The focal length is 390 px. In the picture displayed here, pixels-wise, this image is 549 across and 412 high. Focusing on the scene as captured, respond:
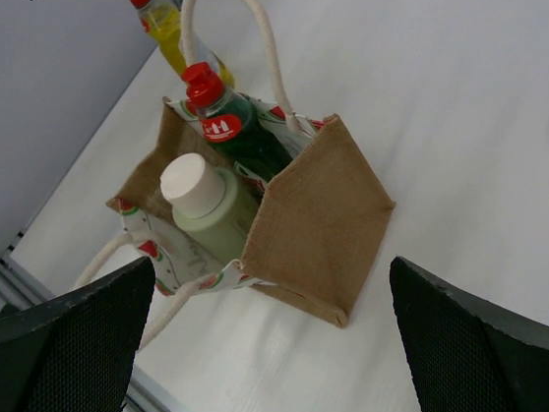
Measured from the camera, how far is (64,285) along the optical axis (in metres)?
0.590

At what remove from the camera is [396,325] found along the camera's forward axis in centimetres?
34.0

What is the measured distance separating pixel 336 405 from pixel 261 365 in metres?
0.086

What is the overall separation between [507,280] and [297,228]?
184 mm

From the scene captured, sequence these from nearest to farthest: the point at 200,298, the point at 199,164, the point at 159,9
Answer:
the point at 199,164 < the point at 200,298 < the point at 159,9

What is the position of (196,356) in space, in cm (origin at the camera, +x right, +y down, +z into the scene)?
(-8.6, 16.5, 42.2)

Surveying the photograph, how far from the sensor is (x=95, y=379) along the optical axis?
3.98 inches

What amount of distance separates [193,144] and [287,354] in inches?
9.53

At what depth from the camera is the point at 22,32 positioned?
731 millimetres

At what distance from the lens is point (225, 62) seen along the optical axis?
0.680 m

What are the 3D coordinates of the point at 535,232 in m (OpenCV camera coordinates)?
(0.223, 0.023, 0.323)

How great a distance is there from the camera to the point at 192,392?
1.320 feet

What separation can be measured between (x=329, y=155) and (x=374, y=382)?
0.197m

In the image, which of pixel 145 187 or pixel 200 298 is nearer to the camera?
pixel 145 187

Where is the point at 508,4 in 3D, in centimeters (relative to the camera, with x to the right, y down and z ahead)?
(27.9, -24.1, 45.4)

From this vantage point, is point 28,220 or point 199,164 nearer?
point 199,164

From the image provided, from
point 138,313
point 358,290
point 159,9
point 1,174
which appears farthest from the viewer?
point 1,174

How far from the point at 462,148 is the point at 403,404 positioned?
25.2 cm

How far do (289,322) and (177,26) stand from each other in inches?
16.30

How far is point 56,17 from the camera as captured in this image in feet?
2.514

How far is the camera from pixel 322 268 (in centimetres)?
31.9

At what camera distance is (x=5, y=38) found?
0.714 meters
